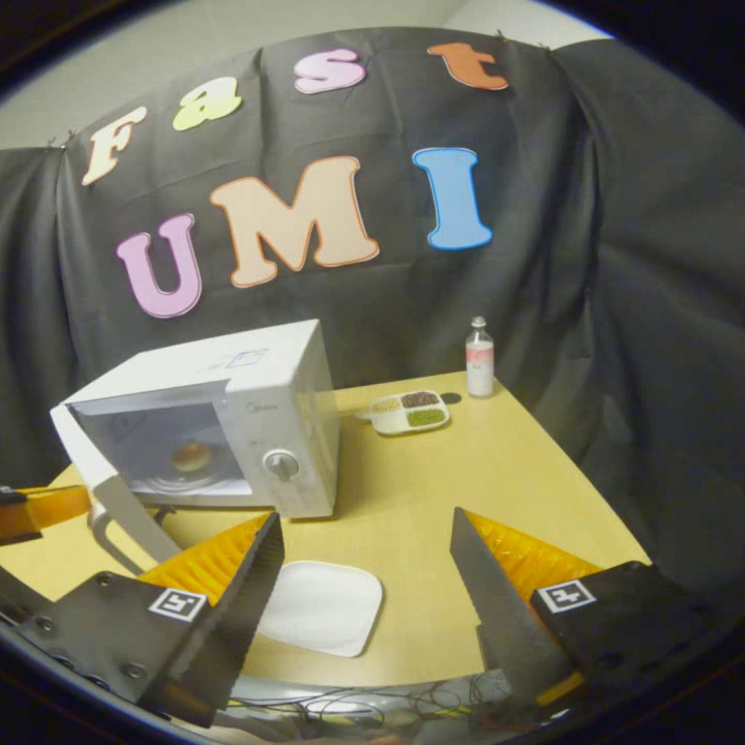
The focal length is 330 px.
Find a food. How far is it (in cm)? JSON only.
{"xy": [190, 452], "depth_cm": 53.2}
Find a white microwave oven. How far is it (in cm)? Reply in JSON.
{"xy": [235, 423], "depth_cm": 39.0}
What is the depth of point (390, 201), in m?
0.628
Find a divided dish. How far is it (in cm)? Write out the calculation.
Location: (410, 411)
Endpoints: (367, 419), (446, 406)
Span in the image = sqrt((446 - 367)^2 + (419 - 406)^2) = 80 px
Actual span ≈ 16.7 cm
Distance from the camera = focal length * actual span / span in the image = 330 * 16.7 / 80 = 68.9 cm
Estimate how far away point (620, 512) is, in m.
0.699
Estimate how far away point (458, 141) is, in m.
0.544
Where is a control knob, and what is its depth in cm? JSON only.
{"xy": [282, 466], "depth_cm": 37.3}
